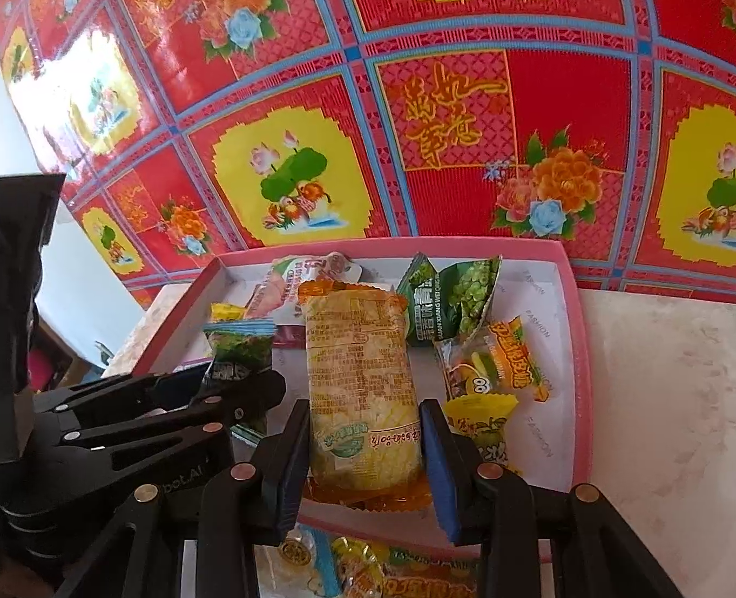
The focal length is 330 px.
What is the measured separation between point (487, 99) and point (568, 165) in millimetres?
56

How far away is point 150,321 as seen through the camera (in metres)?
0.301

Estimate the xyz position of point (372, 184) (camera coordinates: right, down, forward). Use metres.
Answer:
(0.003, -0.071, 0.197)

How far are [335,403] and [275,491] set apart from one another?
0.146ft

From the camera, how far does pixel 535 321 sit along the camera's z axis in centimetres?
17.6

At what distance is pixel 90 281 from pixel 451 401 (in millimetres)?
695

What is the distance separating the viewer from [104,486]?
0.181 ft

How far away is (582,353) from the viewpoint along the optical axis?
0.416 feet

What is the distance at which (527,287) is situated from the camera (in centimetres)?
19.5

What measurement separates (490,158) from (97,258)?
57.8 cm

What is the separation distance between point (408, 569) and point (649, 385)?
0.503 feet

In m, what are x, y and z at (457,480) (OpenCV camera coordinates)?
(0.022, 0.044, 0.070)

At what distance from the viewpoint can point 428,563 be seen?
0.084 m

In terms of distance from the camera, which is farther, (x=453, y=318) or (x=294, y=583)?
(x=453, y=318)

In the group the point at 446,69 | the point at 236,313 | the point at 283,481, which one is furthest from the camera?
the point at 236,313

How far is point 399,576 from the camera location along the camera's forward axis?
0.273 feet

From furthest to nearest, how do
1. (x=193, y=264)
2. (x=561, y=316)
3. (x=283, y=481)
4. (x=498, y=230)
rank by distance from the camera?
(x=193, y=264), (x=498, y=230), (x=561, y=316), (x=283, y=481)

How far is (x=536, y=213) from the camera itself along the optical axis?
0.174m

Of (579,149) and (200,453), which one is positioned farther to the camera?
(579,149)

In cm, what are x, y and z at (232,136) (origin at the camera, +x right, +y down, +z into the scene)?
(-9.1, -11.2, 19.4)

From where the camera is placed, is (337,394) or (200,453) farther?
(337,394)

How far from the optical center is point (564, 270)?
6.53 inches

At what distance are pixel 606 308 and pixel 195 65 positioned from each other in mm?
305
